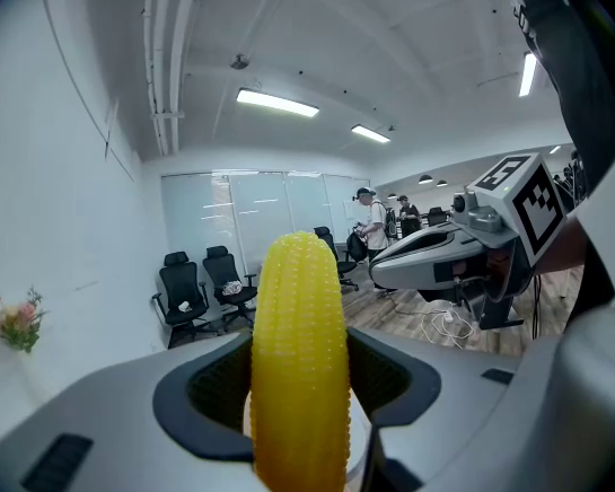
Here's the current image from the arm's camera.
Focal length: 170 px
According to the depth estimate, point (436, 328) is 1.29 m from the camera.
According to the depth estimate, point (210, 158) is 2.33 m from the camera.
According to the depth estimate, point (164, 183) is 1.93 m from the camera.
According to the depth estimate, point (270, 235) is 2.95 m from the camera.
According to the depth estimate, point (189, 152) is 2.12 m from the camera.
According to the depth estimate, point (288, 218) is 3.17 m from the camera.
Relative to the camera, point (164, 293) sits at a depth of 1.80 m.
